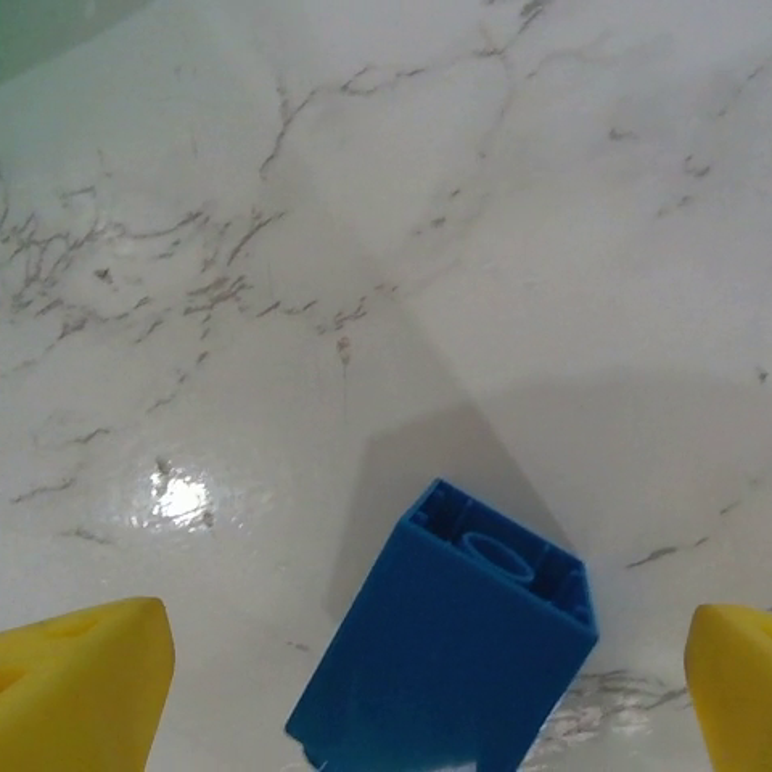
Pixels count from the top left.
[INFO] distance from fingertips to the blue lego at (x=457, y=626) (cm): 0.8
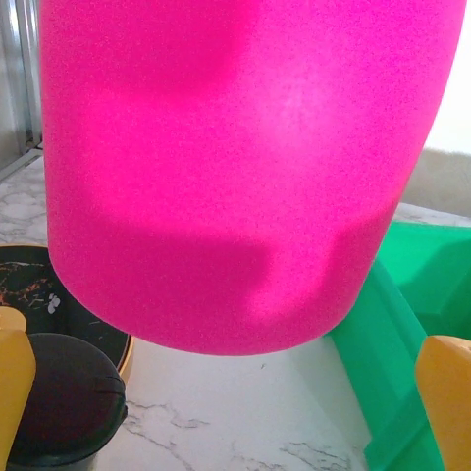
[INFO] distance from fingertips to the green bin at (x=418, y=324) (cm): 12.7
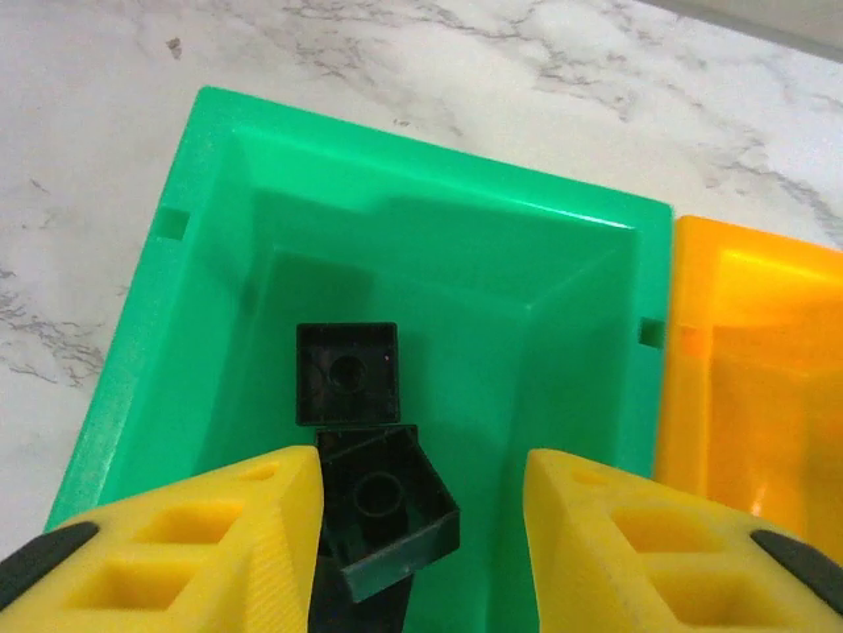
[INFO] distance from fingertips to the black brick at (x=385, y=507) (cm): 5.2
